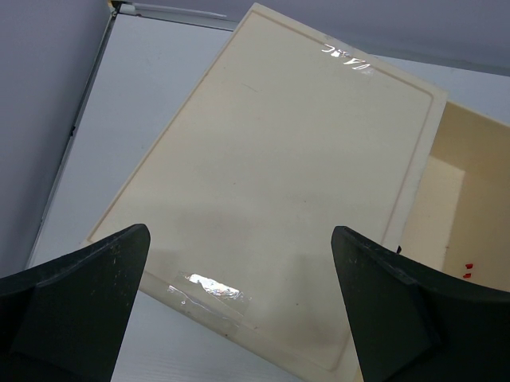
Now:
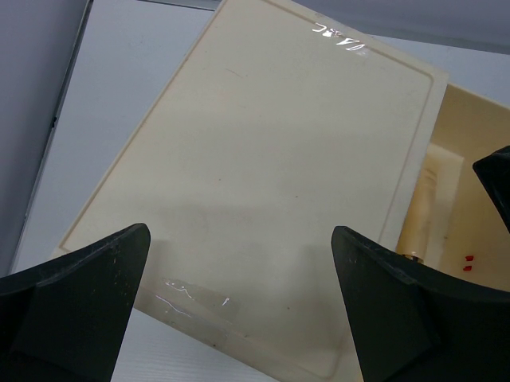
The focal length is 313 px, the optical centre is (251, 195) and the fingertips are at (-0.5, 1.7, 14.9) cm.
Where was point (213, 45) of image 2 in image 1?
[231, 62]
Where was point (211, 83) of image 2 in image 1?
[229, 96]
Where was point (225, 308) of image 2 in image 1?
[237, 301]
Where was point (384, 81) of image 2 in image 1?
[387, 98]
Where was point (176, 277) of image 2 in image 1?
[192, 271]
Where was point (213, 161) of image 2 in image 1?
[228, 169]
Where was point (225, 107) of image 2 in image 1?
[241, 119]
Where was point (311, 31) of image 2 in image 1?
[320, 51]
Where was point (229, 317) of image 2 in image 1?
[241, 309]
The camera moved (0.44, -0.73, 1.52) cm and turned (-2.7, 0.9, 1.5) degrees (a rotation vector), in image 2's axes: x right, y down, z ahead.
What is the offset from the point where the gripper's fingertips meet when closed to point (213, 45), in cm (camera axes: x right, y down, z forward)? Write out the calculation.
In image 1: (231, 62)
Lens distortion: small
Corrected for the turn = (231, 62) rotated by (2.7, -0.9, -1.5) degrees = (222, 45)
Parallax in x = 222 - 213 = 9 px, too small to triangulate
Depth by eye: about 20.5 cm
Right of the camera: about -2.5 cm
Down from the camera: about -10.0 cm
Offset = (right, down, depth) - fingertips = (-2.5, -10.0, 20.5) - (-0.5, 1.7, 14.9) = (-2.0, -11.7, 5.6) cm
If I closed now, would that point be between the fingertips? no
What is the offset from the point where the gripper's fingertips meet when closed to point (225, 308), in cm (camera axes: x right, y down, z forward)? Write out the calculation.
In image 1: (237, 301)
Lens distortion: small
Corrected for the turn = (237, 301) rotated by (2.7, -0.9, -1.5) degrees = (235, 285)
Parallax in y = 285 - 308 = -23 px
Pixels from centre = 285 - 195 = 90 px
Depth = (focal length * move down - pixels from centre * move ahead) / parallax = (313 * (-0.73) - 90 * 1.52) / (-23) = (-228.49 - 136.8) / (-23) = -365.29 / (-23) = 15.9 cm
Right of the camera = (x - centre x) * depth / focal length = (225 - 251) * 15.9 / 313 = -1.3 cm
Down from the camera = (y - centre y) * depth / focal length = (308 - 195) * 15.9 / 313 = 5.7 cm
Offset = (right, down, depth) - fingertips = (-1.3, 5.7, 15.9) - (-0.5, 1.7, 14.9) = (-0.8, 4.0, 1.0) cm
If I closed now, would that point be between the fingertips? no
